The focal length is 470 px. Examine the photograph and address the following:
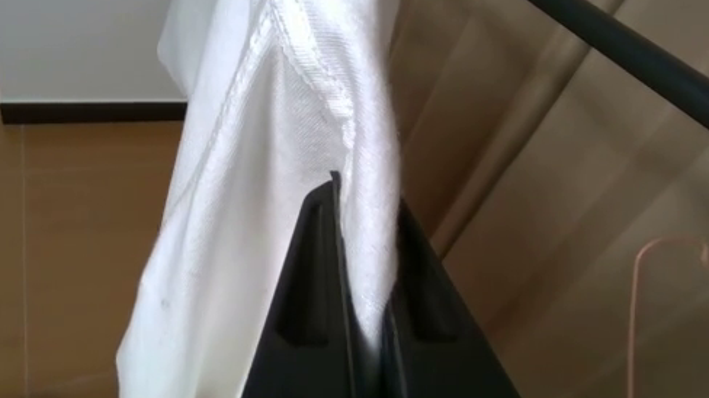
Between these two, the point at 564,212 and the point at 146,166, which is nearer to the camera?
the point at 564,212

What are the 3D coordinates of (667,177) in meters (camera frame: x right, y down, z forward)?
(0.362, -0.024, 0.569)

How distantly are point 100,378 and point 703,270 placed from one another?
114.9cm

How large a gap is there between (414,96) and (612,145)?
388 mm

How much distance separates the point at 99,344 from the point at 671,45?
1.23 metres

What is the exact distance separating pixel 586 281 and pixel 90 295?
112.7 centimetres

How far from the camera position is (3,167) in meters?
1.32

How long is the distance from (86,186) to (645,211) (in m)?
1.41

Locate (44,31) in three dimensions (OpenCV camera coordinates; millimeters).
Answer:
(-902, -490, 1298)

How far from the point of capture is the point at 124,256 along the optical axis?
126.8cm

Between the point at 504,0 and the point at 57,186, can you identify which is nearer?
the point at 504,0

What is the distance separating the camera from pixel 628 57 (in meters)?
0.33

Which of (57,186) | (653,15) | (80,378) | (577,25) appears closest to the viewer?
(577,25)

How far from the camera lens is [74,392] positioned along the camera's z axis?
3.238 feet

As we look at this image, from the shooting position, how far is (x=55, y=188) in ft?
4.39

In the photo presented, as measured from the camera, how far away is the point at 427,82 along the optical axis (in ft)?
2.89

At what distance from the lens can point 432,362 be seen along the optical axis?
3.15 inches

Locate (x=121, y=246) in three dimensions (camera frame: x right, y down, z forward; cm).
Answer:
(-67.1, 13.6, 128.9)

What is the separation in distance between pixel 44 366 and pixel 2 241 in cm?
38.8

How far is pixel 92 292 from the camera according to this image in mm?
1161

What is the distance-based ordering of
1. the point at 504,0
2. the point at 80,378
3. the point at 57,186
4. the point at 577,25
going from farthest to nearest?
the point at 57,186
the point at 80,378
the point at 504,0
the point at 577,25

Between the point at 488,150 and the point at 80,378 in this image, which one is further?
the point at 80,378

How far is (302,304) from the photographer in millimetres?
93
